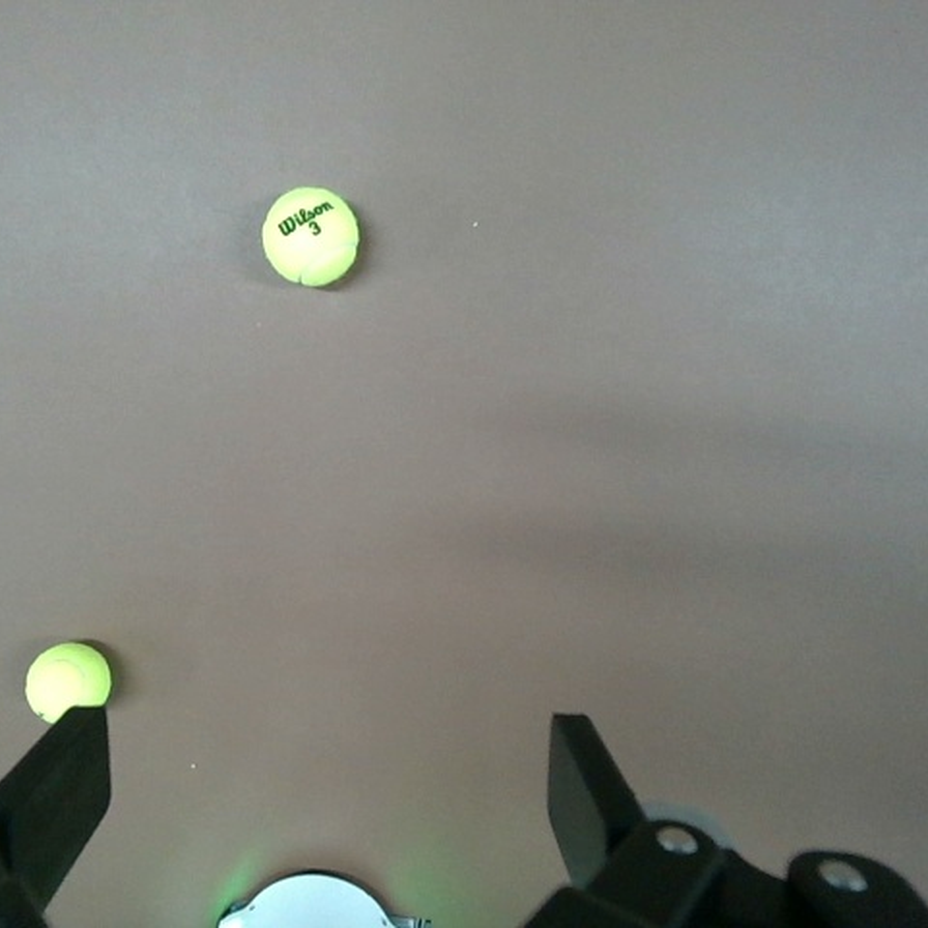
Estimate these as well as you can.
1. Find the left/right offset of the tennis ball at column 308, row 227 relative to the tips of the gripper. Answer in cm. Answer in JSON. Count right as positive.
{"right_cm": -3.8}
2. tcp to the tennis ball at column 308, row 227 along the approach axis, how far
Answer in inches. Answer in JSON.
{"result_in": 14.9}
